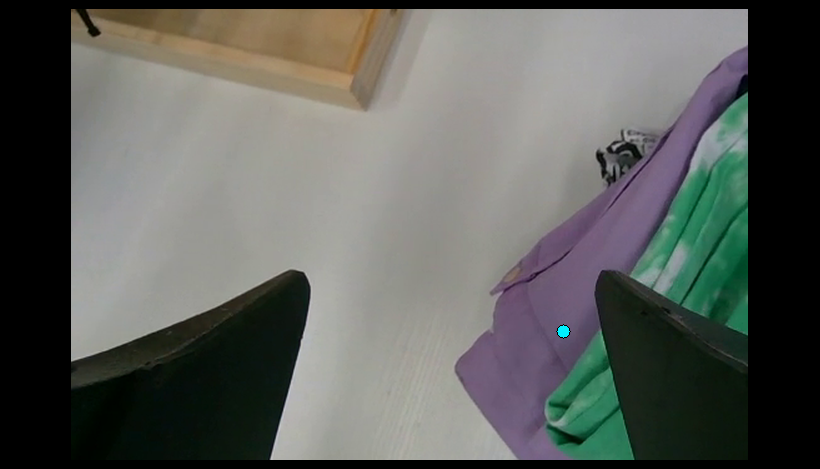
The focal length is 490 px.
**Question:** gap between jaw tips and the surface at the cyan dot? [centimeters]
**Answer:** 16.7

